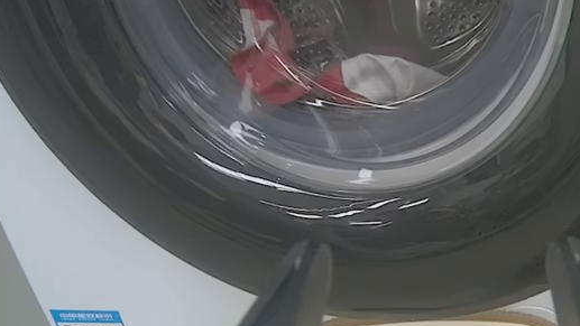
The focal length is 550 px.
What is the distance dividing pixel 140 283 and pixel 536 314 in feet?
1.272

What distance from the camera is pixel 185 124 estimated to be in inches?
17.53

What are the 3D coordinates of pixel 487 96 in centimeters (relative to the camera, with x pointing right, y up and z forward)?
(15.2, 5.1, 40.5)

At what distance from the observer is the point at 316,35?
51.5 centimetres

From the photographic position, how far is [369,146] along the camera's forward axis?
1.507 ft

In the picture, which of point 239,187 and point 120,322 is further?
point 120,322

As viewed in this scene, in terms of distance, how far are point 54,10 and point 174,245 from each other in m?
0.183

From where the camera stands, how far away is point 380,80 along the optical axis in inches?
20.52

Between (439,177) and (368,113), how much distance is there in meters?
0.124

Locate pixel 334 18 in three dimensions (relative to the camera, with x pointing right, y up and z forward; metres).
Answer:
(0.041, 0.131, 0.504)

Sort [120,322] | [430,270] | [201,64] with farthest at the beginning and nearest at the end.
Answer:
[120,322] → [201,64] → [430,270]

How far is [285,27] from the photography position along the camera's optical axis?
0.517 m

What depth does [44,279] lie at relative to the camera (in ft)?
1.902

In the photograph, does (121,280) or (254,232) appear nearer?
(254,232)

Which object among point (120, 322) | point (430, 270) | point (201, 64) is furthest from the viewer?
point (120, 322)

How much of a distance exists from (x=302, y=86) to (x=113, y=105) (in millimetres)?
164

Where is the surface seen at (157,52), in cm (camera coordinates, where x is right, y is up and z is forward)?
(-9.5, 8.2, 44.7)

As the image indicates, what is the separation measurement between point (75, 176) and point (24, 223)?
0.118m

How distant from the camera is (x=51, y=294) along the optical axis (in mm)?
590

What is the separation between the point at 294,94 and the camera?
52.0 cm

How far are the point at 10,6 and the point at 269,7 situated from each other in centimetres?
20.0

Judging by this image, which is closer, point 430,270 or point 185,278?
point 430,270

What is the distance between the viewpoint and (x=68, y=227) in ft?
1.761
